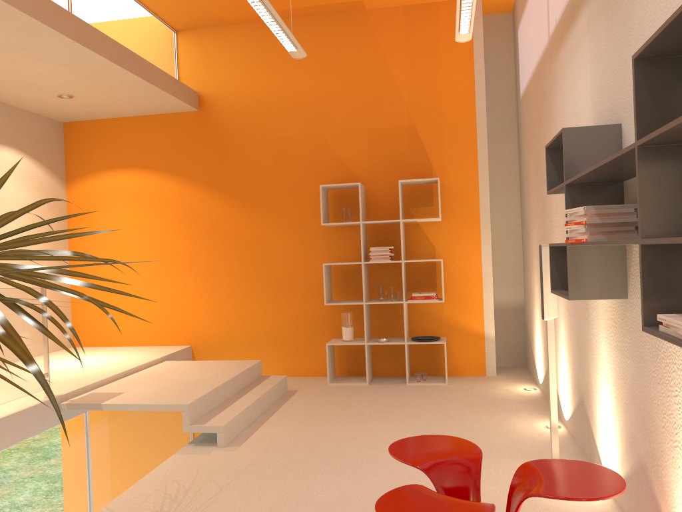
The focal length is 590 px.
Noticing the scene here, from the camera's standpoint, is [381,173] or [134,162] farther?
[134,162]

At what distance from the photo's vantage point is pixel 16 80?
17.1ft

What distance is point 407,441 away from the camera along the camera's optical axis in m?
2.67

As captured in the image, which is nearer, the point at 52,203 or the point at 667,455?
the point at 667,455

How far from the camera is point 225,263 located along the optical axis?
6.50m

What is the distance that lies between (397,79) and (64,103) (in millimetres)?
3432

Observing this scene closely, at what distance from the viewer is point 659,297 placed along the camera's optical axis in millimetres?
1676

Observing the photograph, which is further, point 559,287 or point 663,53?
point 559,287

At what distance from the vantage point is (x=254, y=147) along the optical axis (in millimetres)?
6424

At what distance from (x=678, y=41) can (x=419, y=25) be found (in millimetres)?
4909

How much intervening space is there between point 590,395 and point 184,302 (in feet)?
14.7

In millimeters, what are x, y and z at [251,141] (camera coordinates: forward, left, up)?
(6428, 975, 1250)

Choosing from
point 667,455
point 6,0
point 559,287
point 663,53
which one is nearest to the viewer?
point 663,53

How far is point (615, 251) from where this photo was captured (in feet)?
8.75

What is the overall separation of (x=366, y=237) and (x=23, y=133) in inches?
147

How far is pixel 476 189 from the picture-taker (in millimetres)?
6017

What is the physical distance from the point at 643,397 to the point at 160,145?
5.58 metres

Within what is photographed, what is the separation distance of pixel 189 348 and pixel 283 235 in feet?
5.36

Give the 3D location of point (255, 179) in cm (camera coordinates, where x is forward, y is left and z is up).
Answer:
(643, 93, 84)

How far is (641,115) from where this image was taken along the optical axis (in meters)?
1.68

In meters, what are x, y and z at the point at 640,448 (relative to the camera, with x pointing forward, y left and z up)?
(2.57, -1.30, -0.84)

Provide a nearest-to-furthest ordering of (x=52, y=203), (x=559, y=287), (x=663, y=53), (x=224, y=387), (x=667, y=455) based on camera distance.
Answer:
(x=663, y=53) → (x=667, y=455) → (x=559, y=287) → (x=224, y=387) → (x=52, y=203)

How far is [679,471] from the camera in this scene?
213cm
